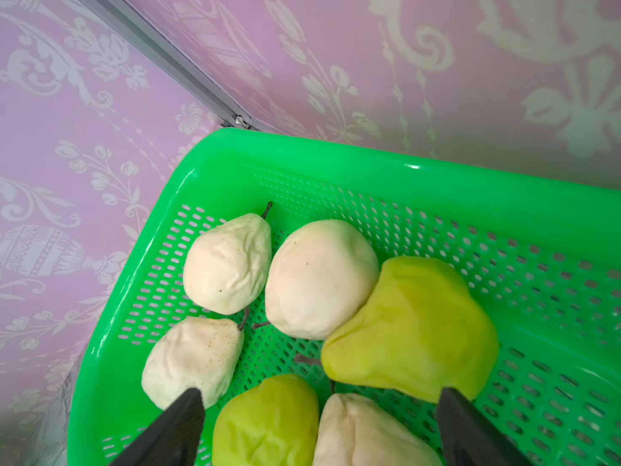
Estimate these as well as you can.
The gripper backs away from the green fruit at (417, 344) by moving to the left.
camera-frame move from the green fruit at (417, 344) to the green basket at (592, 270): 0.048 m to the right, 0.033 m up and 0.030 m back
